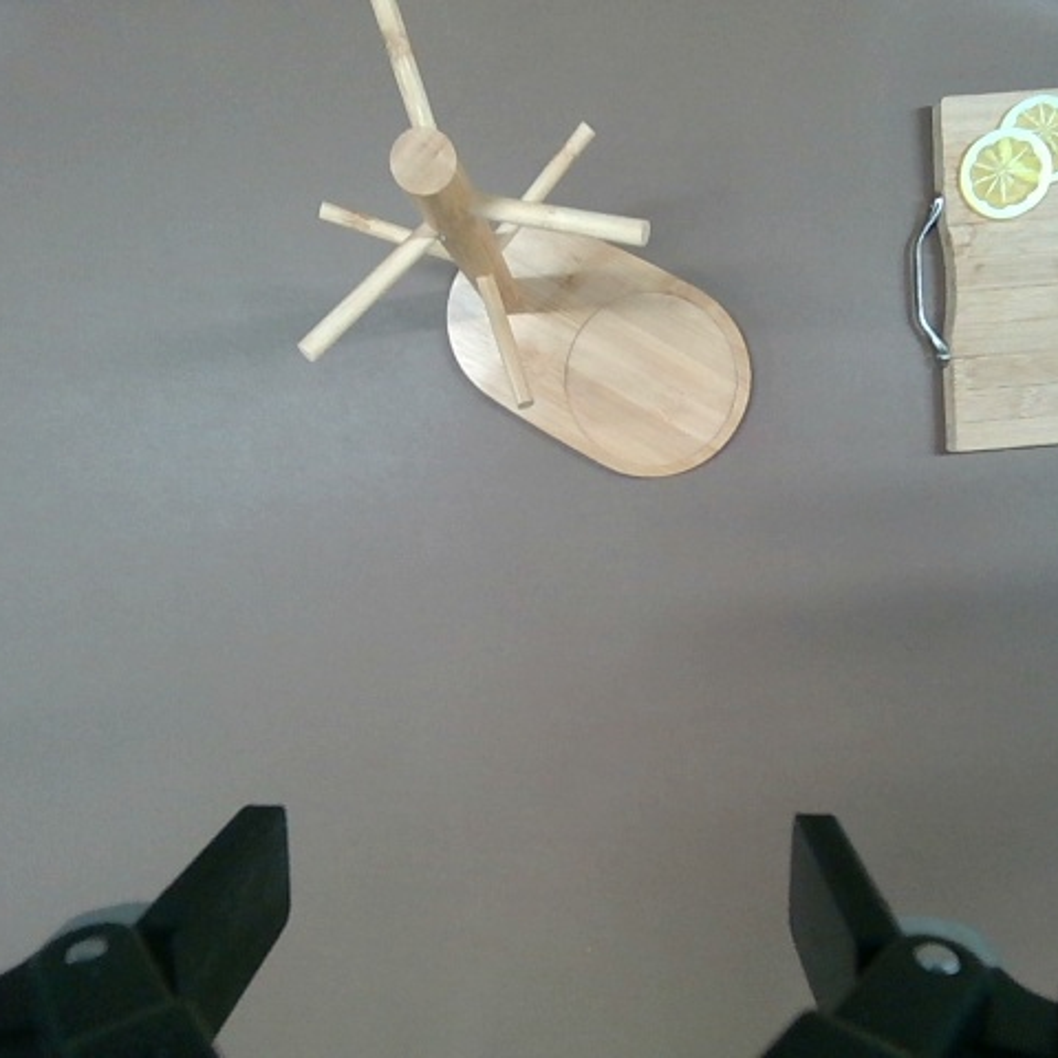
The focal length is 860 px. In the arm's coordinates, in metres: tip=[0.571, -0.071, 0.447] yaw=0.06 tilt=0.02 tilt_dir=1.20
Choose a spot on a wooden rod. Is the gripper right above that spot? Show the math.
Wooden rod: pixel (488, 287)
Going straight down, the gripper lands at: (576, 583)
Error right in the picture ≈ -0.042 m
Error up in the picture ≈ 0.178 m
Picture right, in the arm's axes = (cos(yaw), sin(yaw)) = (cos(0.06), sin(0.06)) = (0.998, 0.060)
Picture up, in the arm's axes = (-sin(yaw), cos(yaw)) = (-0.060, 0.998)
Move = error right × picture right + error up × picture up = -0.042 × (0.998, 0.060) + 0.178 × (-0.060, 0.998) = (-0.053, 0.175) m
Goal = tip + move = (0.571, -0.071) + (-0.053, 0.175) = (0.518, 0.104) m
Length of the move = √((-0.053)² + 0.175²) = 0.183 m
Lined up (within 0.02 m)? 0.183 ≥ 0.02, so no
